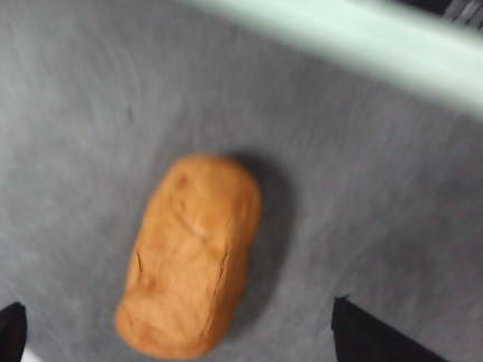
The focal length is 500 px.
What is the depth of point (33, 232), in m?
0.29
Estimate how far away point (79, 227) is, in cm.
27.9
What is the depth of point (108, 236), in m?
0.27
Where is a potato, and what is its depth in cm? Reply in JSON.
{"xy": [190, 253], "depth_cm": 20.6}
